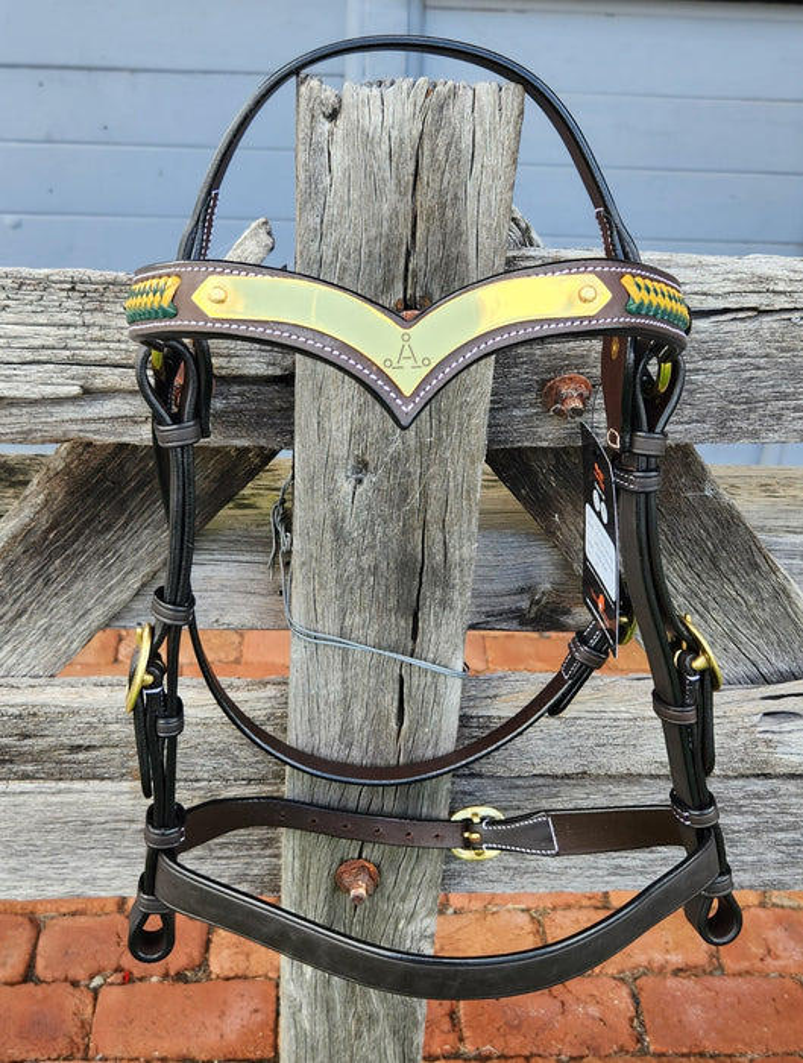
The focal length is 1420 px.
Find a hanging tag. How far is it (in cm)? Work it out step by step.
Pixel: (598, 539)
Edges: (583, 424), (614, 655)
Span in pixels = √((614 − 583)² + (655 − 424)²) = 233 px
Real span ≈ 11.0 cm
Depth = focal length × real span / span in pixels = 1420 × 11.0 / 233 = 67.0 cm
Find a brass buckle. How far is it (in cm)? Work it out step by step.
Pixel: (140, 665)
Edges: (131, 711), (148, 624)
Span in pixels = √((148 − 131)² + (711 − 624)²) = 89 px
Real span ≈ 4.1 cm
Depth = focal length × real span / span in pixels = 1420 × 4.1 / 89 = 65.4 cm
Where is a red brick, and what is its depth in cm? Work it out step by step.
Pixel: (645, 948)
Edges: (544, 924), (715, 958)
Span in pixels = √((715 − 544)² + (958 − 924)²) = 174 px
Real span ≈ 14.4 cm
Depth = focal length × real span / span in pixels = 1420 × 14.4 / 174 = 117.5 cm
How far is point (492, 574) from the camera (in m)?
0.80
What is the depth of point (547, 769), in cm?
79.3
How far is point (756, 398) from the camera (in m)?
0.72
